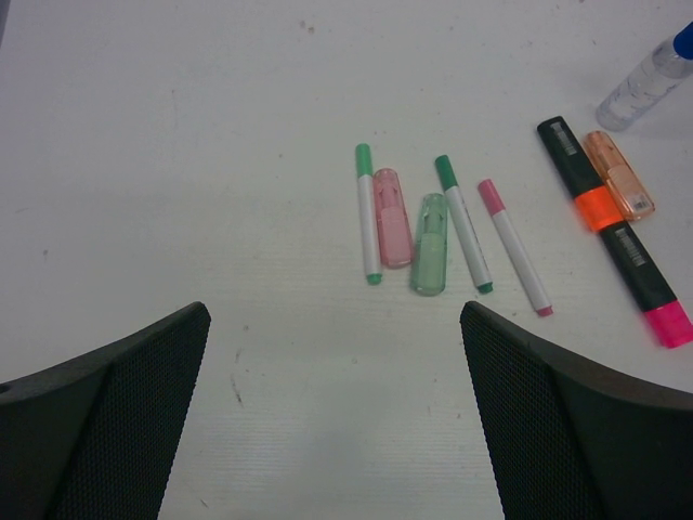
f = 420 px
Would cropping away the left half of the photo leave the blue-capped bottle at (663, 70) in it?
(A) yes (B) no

(A)

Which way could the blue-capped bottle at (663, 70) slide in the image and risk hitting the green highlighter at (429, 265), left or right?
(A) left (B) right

(A)

